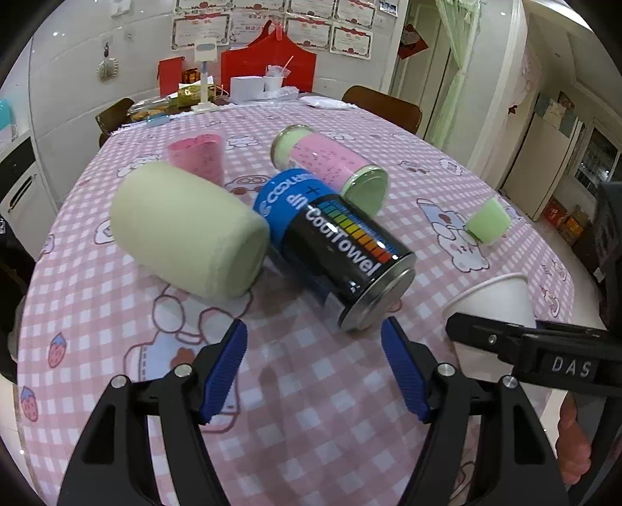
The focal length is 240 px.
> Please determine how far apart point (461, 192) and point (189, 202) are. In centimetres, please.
42.7 centimetres
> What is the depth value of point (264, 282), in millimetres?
178 millimetres
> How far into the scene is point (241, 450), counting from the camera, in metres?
0.096 metres
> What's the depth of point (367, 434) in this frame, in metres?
0.111 metres
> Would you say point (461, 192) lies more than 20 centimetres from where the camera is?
yep
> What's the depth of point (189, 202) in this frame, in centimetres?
12.3 centimetres
